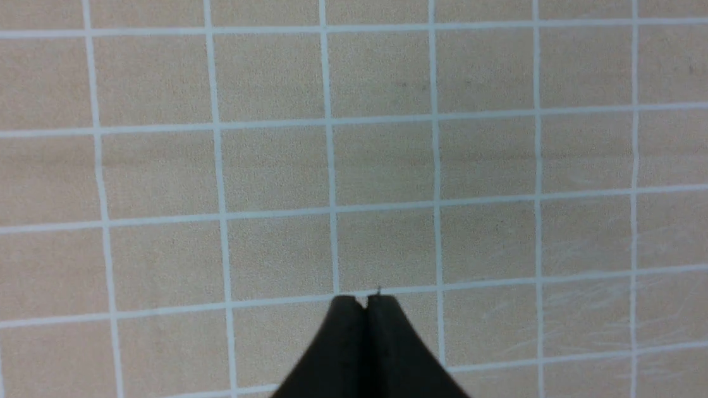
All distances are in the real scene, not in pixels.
The point at <413, 223> and the point at <67, 143> sit about 14.7cm from each other.
The point at <403, 0> is at a depth of 24.2cm.
The z-distance from the camera to the point at <81, 302> is 23.6cm.
The Euclidean distance from the point at <536, 250> to the point at <81, 302> measures 19.8cm.
Seen from the camera, the point at <67, 143> lies at a depth of 22.8cm.
The Euclidean distance from the point at <282, 82> to the point at <403, 0> measures 6.2cm.
